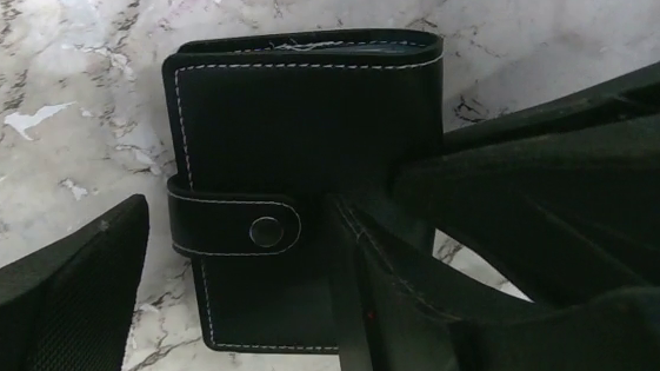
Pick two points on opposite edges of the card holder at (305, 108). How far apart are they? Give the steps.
Physical size ≈ 10.4 cm
Edge pixels: (301, 33), (315, 352)
Size in the image = √((315 - 301)² + (352 - 33)²) = 319 px
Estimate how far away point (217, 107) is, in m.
0.14
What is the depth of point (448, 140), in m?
0.14
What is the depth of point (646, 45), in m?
0.18
